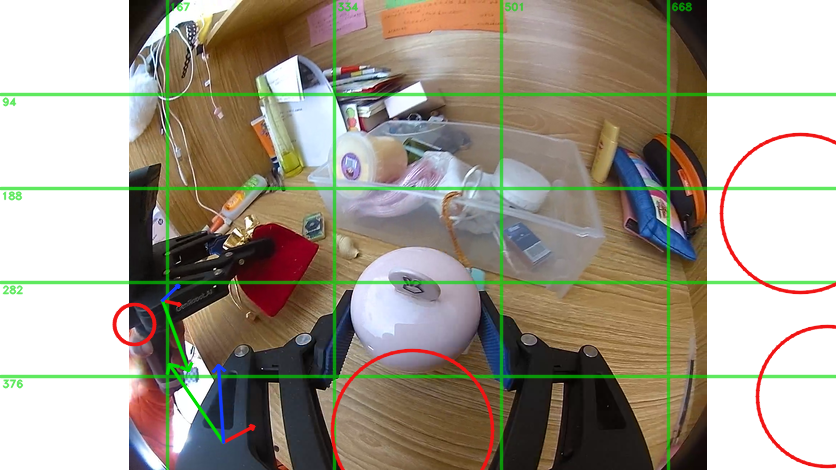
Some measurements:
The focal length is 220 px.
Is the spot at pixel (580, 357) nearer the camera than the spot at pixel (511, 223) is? Yep
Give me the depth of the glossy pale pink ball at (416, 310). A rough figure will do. Around 85 mm
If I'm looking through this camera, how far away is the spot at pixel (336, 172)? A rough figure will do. Around 218 mm
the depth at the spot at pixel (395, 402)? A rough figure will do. Around 124 mm
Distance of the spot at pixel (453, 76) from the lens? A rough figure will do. Around 292 mm
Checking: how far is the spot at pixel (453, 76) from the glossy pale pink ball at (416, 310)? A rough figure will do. Around 368 mm
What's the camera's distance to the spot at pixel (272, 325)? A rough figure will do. Around 172 mm
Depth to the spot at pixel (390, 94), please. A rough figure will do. Around 318 mm
